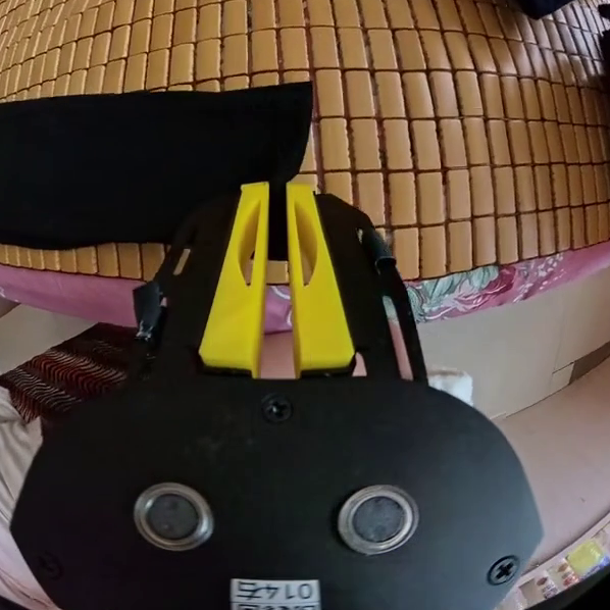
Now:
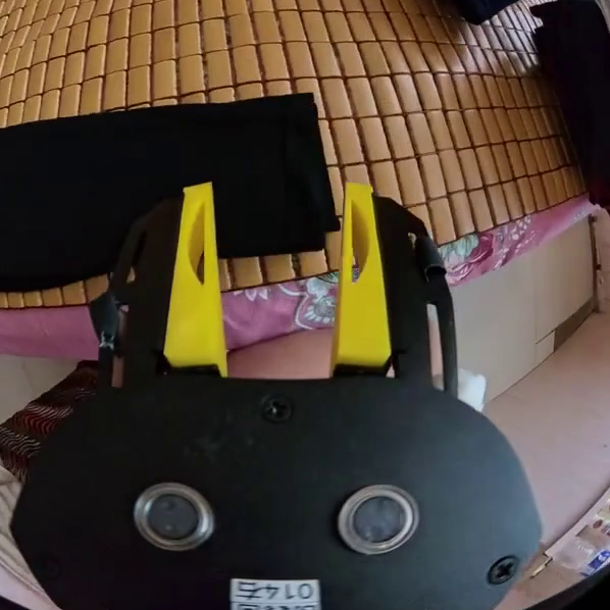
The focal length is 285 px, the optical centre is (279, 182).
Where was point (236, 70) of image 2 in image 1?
[253, 57]
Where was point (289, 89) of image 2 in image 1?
[305, 80]
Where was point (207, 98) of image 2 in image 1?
[221, 86]
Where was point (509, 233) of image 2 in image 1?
[535, 268]
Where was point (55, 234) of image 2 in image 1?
[73, 208]
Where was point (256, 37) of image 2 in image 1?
[278, 20]
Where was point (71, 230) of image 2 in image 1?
[87, 206]
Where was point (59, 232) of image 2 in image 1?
[77, 206]
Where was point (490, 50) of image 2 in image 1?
[549, 50]
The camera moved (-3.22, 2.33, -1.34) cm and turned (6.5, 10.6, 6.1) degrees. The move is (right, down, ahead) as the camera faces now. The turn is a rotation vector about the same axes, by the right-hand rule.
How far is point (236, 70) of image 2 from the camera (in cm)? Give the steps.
Match in image 1: (253, 57)
Lens distortion: too large to triangulate
Estimated depth ≈ 21.8 cm
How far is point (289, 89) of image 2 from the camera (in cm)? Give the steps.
Match in image 1: (305, 80)
Lens distortion: small
Without the rotation = (305, 80) rotated by (-6.5, -10.6, -6.1) degrees = (243, 116)
Shift in x = 243 − 289 = -46 px
Pixels from centre = 243 − 279 = -36 px
Depth = (focal length × move right − pixels from centre × move ahead) / shift = (285 × (-3.22) − (-36) × (-1.34)) / (-46) = (-917.7 − 48.24) / (-46) = -965.94 / (-46) = 21.0 cm
